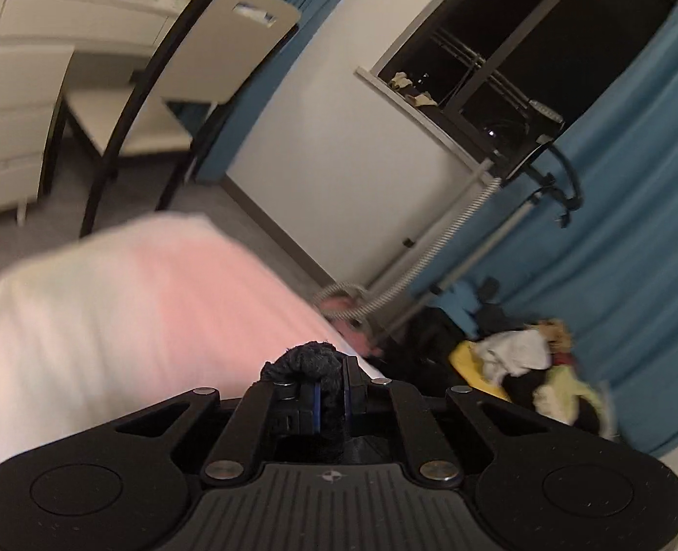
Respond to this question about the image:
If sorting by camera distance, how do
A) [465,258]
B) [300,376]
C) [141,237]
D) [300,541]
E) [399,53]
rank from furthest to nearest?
1. [399,53]
2. [465,258]
3. [141,237]
4. [300,376]
5. [300,541]

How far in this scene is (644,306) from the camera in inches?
42.25

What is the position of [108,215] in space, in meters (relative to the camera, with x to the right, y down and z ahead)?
(-0.830, -0.219, 1.114)

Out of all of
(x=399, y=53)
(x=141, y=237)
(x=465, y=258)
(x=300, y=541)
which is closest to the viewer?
(x=300, y=541)

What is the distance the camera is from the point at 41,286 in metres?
0.27

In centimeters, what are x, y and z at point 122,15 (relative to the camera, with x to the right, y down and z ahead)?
(-52.3, -63.5, 59.6)

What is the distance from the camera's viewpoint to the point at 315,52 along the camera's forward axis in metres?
1.31

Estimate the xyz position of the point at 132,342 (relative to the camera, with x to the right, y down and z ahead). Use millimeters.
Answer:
(-186, 60, 288)

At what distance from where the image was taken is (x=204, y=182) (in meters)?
1.61

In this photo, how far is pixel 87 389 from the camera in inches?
9.26

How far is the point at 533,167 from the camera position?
89.5 cm

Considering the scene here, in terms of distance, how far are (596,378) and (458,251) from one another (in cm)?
88.1

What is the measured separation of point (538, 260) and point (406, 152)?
2.141 ft

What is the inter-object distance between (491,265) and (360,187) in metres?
0.60

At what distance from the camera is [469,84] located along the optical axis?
122.7 centimetres

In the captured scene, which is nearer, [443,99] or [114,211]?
[114,211]

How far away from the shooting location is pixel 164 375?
290 mm

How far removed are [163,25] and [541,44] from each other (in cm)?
132.3

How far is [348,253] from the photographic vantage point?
155.6cm

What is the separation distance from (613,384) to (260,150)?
189.5 centimetres

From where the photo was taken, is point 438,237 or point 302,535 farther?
point 438,237

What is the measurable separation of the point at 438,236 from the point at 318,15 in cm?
99.8

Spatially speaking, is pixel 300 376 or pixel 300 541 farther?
pixel 300 376
